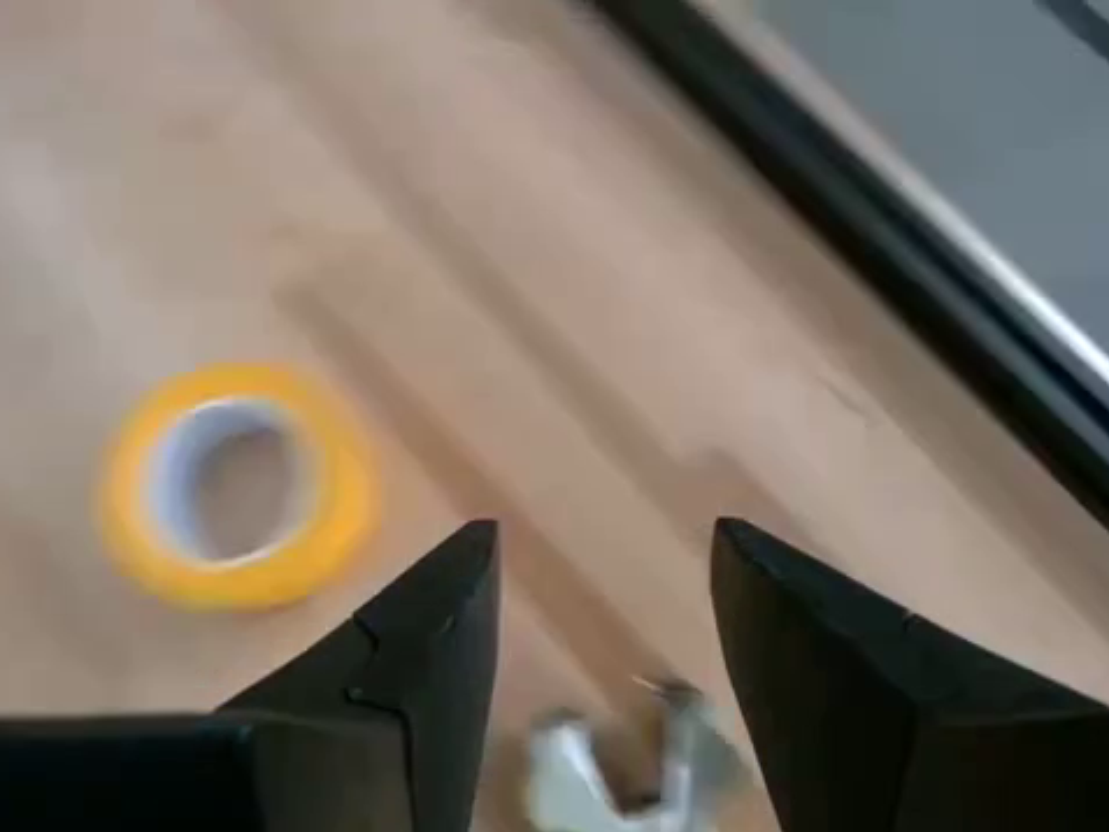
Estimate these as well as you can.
Let's figure out how wide the yellow tape roll located at [222, 403] is.
6.5 centimetres.
I'd like the distance from the camera to the yellow tape roll located at [222, 403].
19.1 centimetres.
